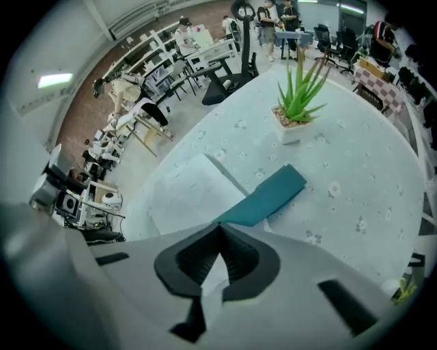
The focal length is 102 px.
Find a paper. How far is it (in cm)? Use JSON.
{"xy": [191, 194], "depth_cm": 18.1}
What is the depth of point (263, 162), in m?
0.154
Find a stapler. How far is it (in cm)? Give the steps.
Pixel: (265, 197)
Edge pixels: (252, 192), (270, 215)
Apparent span = √((270 - 252)² + (215 - 192)²) = 29 px
Actual span ≈ 2.8 cm
Depth = focal length · actual span / apparent span = 102 · 2.8 / 29 = 9.8 cm
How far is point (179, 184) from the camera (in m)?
0.200
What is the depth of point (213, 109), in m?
0.248
